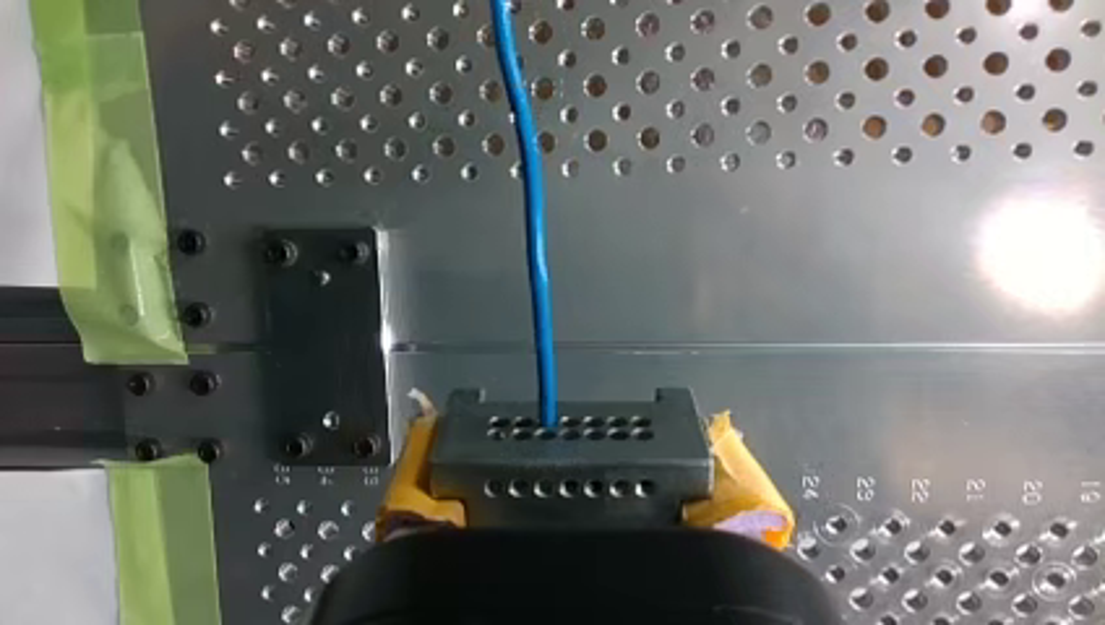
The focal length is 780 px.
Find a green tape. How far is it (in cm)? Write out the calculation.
Position in the image: (102, 136)
Opposite edges: (49, 189), (160, 174)
Apparent size = sqrt((160 - 49)**2 + (189 - 174)**2) = 112 px
True size ~ 4.9 cm
Depth = focal length * true size / apparent size = 780 * 4.9 / 112 = 34.1 cm
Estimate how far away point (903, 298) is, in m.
0.29
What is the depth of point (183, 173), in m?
0.33
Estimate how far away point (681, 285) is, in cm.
30.2
